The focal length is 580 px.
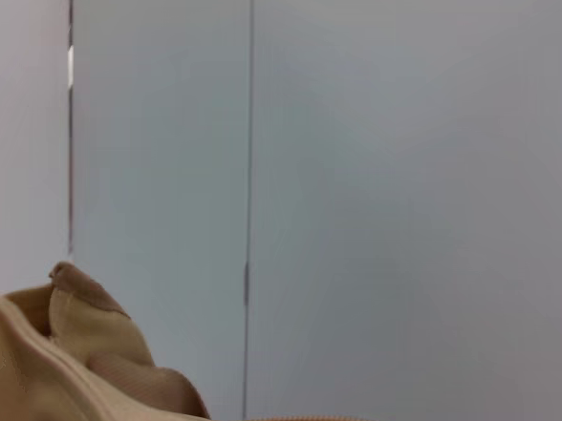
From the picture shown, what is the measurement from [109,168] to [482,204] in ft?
1.784

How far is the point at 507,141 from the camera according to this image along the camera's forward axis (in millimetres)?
403

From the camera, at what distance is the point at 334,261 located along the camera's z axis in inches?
20.57

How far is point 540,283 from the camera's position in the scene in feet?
1.281

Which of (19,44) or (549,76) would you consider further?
(19,44)

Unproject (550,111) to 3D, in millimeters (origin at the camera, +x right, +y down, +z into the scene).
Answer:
(175, -65, 382)

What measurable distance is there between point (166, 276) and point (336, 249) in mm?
278

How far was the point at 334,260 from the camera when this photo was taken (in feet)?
1.714

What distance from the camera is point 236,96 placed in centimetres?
62.0

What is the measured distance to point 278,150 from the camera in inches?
22.65

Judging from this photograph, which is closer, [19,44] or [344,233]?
[344,233]

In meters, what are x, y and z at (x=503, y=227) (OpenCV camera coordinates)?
(0.155, 0.012, 0.407)

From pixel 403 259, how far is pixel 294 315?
141 millimetres

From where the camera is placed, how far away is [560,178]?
0.379 metres

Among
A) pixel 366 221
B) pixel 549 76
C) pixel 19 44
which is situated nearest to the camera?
pixel 549 76

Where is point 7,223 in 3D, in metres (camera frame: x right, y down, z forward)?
(-0.384, 0.019, 0.819)

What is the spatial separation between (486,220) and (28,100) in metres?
0.670

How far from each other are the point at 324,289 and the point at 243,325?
127 mm

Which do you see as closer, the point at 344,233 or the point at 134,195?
the point at 344,233

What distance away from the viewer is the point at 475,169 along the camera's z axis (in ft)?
1.379

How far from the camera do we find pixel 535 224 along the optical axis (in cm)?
39.1

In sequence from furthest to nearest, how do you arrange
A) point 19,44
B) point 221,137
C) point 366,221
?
point 19,44, point 221,137, point 366,221

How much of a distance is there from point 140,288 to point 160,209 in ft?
0.373
